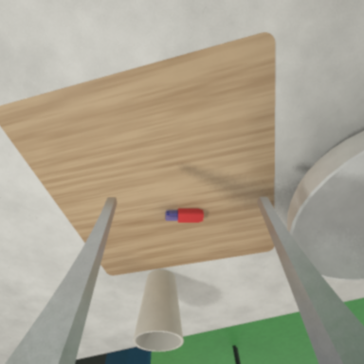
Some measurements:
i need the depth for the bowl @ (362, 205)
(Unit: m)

0.280 m

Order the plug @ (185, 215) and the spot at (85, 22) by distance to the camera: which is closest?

the spot at (85, 22)

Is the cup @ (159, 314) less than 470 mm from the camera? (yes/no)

yes

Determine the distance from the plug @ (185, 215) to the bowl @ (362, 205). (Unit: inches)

8.4 in

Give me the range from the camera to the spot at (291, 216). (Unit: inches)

8.4 in

